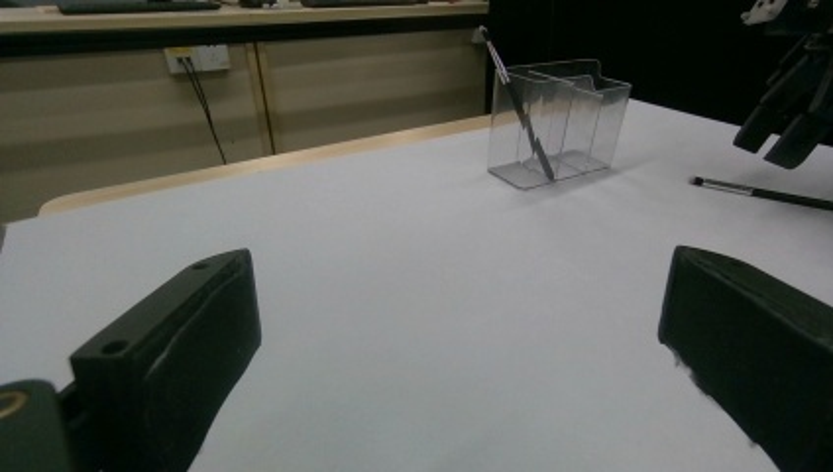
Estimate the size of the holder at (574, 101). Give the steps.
True size ≈ 12.2 cm
Edge pixels: (555, 180), (563, 62)
Size in the image = √((563 - 555)² + (180 - 62)²) = 118 px
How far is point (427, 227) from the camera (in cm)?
34.4
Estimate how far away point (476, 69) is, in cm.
185.4
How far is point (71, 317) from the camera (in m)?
0.252
